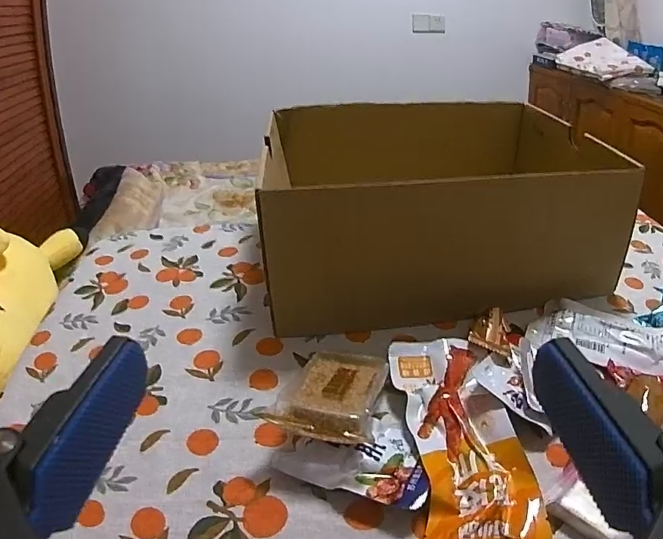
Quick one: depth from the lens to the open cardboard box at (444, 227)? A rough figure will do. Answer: roughly 12 inches
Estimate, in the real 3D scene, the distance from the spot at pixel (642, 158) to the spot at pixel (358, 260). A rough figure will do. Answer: roughly 66 inches
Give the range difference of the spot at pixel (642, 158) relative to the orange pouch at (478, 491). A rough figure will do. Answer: roughly 49 inches
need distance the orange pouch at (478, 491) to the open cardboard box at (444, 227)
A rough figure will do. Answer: roughly 7 inches
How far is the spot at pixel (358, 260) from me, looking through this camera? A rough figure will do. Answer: roughly 13 inches
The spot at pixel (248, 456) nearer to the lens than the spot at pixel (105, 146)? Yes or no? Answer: yes
